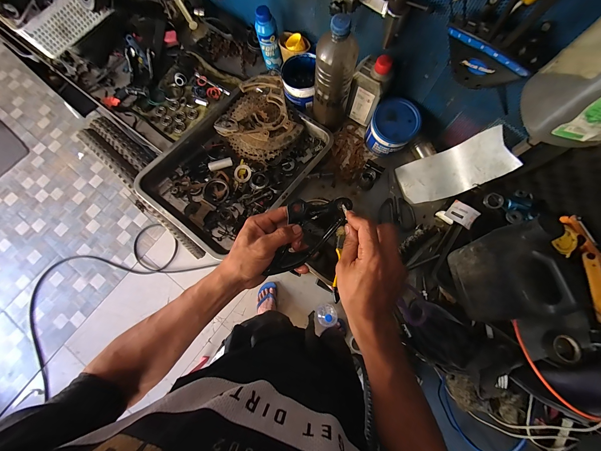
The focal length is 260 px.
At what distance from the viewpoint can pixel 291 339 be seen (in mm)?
492

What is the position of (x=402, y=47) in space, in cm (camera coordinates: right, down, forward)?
(19.4, -33.7, 48.5)

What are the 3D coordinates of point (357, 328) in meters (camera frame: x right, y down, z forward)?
(0.071, 0.127, 0.318)

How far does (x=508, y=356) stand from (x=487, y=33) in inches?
21.05

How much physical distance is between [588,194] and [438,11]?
0.410 metres

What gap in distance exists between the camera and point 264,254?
336mm

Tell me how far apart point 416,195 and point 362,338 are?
409 millimetres

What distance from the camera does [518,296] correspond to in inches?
14.20

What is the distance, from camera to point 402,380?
314mm

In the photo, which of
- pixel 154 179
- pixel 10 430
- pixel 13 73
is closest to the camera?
pixel 10 430

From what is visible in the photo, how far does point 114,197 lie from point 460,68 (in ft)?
5.830

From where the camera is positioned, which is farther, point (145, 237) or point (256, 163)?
point (145, 237)

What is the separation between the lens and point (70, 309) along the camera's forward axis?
139.4 cm

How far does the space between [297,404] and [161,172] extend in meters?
0.546

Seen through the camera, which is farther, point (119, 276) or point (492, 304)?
point (119, 276)

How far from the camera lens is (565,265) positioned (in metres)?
0.494

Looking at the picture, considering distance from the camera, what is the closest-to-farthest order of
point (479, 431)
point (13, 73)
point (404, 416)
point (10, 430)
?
point (10, 430)
point (404, 416)
point (479, 431)
point (13, 73)

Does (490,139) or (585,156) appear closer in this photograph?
(585,156)

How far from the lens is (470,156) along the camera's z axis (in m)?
0.539

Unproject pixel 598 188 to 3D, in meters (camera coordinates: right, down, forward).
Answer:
(0.499, -0.062, 0.428)

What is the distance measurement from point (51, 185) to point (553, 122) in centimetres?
218.9

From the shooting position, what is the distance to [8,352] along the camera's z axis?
134.3cm

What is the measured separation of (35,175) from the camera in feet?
5.167
